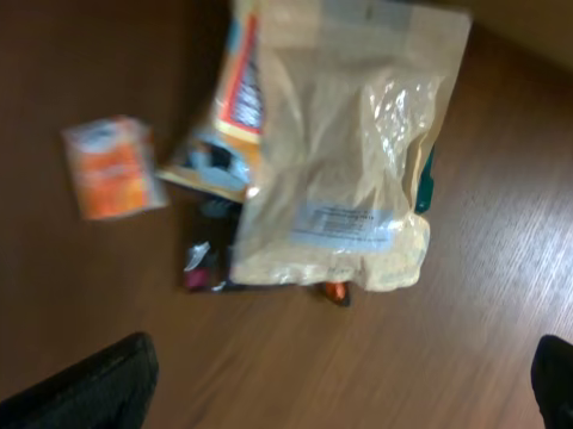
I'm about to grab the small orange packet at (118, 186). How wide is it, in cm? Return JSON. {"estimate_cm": 7.1}
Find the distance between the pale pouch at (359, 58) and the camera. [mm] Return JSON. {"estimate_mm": 316}
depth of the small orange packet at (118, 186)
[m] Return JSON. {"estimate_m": 0.351}
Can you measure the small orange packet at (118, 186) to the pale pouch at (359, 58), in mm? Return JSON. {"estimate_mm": 243}
